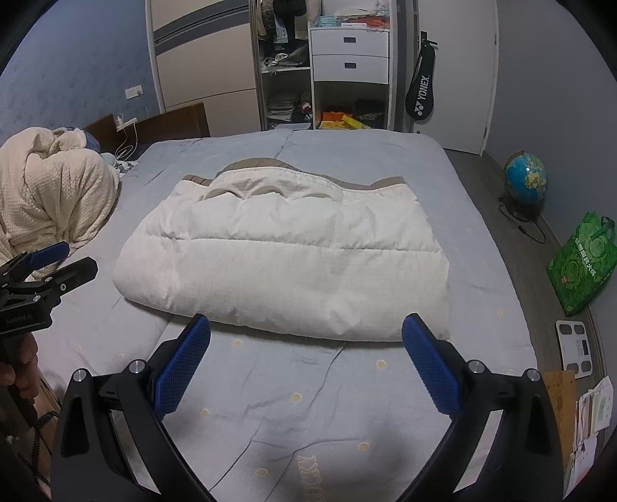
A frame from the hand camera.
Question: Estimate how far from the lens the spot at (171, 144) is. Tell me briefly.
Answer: It's roughly 1.083 metres from the lens.

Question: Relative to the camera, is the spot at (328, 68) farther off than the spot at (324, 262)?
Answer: Yes

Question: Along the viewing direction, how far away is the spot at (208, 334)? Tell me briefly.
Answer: It's roughly 0.105 metres from the lens.

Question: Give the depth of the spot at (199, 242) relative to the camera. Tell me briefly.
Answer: 0.312 metres from the camera.

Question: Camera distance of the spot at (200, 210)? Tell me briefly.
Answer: Looks like 0.344 metres.

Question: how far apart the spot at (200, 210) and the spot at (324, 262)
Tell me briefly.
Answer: ~0.212 metres

